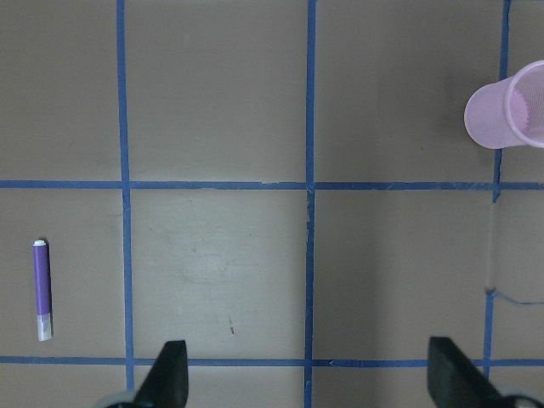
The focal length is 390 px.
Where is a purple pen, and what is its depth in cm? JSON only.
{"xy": [42, 280], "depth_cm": 52.1}
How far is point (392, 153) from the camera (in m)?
0.504
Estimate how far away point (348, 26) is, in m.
0.490
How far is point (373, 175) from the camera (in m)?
0.507
